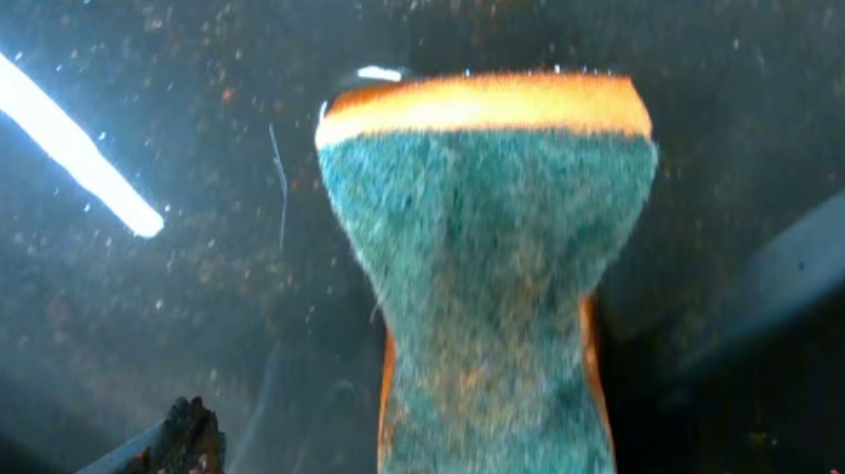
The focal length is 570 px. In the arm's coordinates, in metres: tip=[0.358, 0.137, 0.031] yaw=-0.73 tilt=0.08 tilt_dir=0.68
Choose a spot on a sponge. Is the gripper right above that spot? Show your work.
Sponge: pixel (487, 169)
Where the gripper would land: (454, 406)
Offset right in the image ≈ 0.005 m
Offset up in the image ≈ 0.046 m
Image right, in the arm's axes = (cos(yaw), sin(yaw)) = (cos(-0.73), sin(-0.73)) = (0.745, -0.667)
Image up, in the arm's axes = (-sin(yaw), cos(yaw)) = (0.667, 0.745)
Move = offset right × image right + offset up × image up = 0.005 × (0.745, -0.667) + 0.046 × (0.667, 0.745) = (0.034, 0.031) m
Goal = tip + move = (0.358, 0.137) + (0.034, 0.031) = (0.392, 0.168) m
Length of the move = √(0.034² + 0.031²) = 0.046 m
Lined up (within 0.02 m)? 0.046 ≥ 0.02, so no
